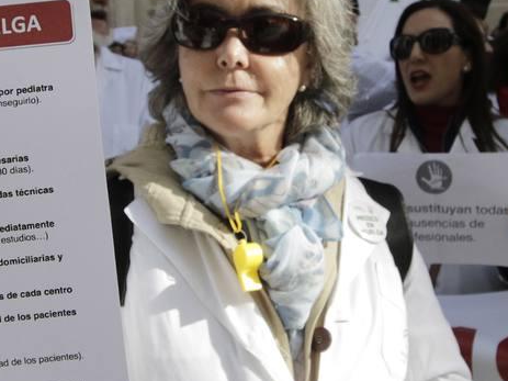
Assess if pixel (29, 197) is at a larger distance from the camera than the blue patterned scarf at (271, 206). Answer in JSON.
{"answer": false}
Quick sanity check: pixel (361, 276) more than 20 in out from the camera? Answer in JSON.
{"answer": true}
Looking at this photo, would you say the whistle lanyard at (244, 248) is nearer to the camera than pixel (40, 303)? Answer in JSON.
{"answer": false}
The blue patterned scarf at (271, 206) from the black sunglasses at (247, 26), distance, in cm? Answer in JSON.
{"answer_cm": 19.2}
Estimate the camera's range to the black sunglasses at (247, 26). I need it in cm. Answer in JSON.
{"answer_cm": 87.8}
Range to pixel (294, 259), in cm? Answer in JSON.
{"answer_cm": 80.5}
